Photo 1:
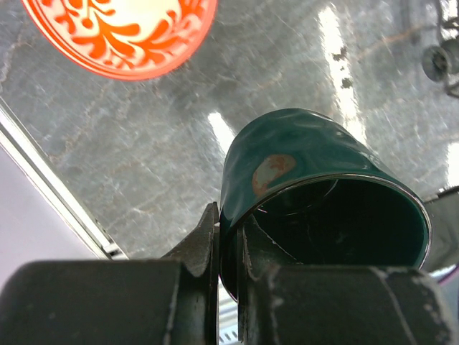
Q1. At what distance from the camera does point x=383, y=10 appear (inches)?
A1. around 9.0 inches

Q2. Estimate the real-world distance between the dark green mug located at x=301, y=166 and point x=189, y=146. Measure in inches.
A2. around 7.0 inches

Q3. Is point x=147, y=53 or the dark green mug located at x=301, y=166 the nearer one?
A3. the dark green mug located at x=301, y=166

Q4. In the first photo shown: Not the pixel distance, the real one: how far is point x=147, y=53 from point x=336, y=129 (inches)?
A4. around 5.6 inches

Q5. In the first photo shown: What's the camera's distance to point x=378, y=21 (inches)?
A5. around 9.1 inches

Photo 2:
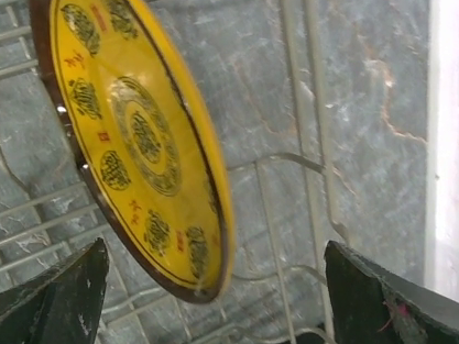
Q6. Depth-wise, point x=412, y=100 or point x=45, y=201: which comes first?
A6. point x=45, y=201

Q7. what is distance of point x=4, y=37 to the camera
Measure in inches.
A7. around 8.5 inches

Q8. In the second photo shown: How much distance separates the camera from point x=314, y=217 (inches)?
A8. around 13.6 inches

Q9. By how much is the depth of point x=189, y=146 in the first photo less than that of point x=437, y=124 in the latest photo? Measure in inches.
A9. 4.5 inches

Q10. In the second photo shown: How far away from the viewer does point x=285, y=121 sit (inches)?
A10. around 12.1 inches

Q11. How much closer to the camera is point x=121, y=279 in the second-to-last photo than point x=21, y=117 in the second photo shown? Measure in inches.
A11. 7.7 inches

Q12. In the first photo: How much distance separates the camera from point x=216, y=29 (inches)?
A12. around 8.9 inches

